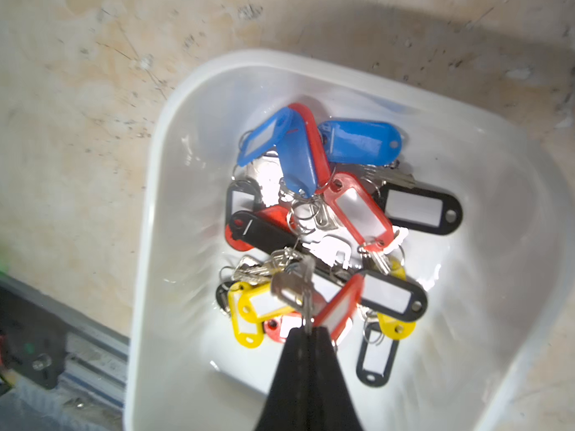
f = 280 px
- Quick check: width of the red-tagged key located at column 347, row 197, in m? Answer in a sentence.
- The estimated width of the red-tagged key located at column 347, row 197 is 0.021 m.
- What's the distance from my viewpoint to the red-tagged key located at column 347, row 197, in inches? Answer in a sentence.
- Along the camera's viewing axis, the red-tagged key located at column 347, row 197 is 6.1 in out.
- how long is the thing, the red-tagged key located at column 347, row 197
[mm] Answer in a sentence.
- The real-world length of the red-tagged key located at column 347, row 197 comes to approximately 47 mm.
